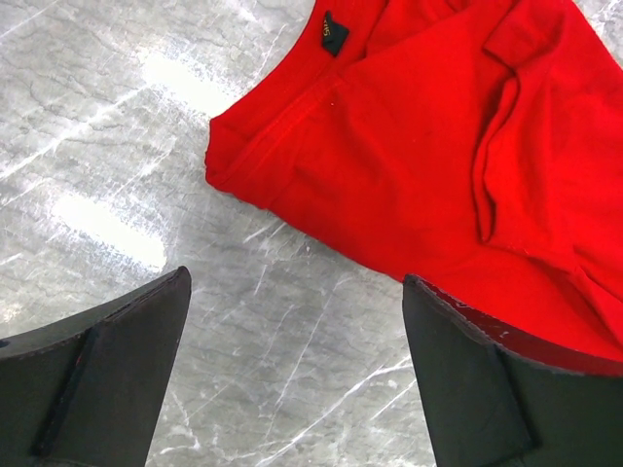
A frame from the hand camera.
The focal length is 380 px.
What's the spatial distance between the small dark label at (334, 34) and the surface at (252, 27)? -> 4.5 centimetres.
